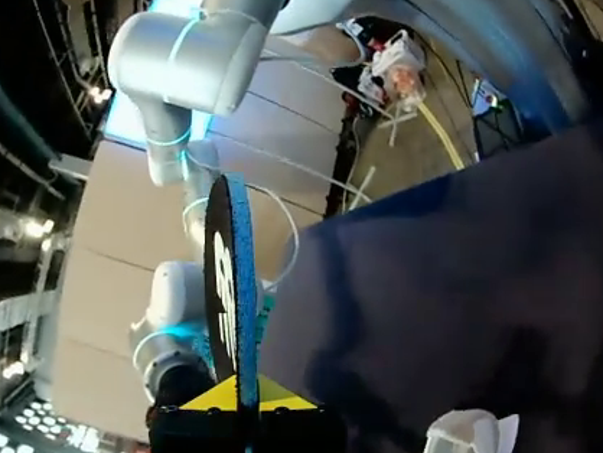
Q1. depth of the spot at [368, 19]
Tell me briefly.
A1. Estimated at 6.5 ft.

Q2. How far is the spot at [254, 117] from me, looking through this camera? Tell me briefly.
A2. 7.7 ft, roughly.

Q3. I need to know: is the spot at [432, 269] nearer the camera than the spot at [111, 20] is? (yes/no)
A3. Yes

